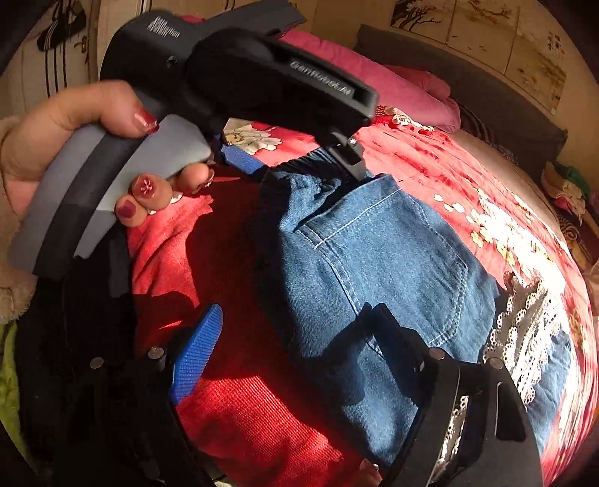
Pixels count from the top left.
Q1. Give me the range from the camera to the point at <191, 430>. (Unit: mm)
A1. 92mm.

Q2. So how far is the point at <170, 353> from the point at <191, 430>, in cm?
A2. 7.4cm.

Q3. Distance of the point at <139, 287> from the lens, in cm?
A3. 14.5cm.

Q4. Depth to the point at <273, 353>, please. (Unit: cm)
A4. 12.2cm.

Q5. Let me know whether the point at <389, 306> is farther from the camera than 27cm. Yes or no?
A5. No.

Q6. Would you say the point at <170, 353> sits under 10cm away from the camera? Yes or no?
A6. Yes.

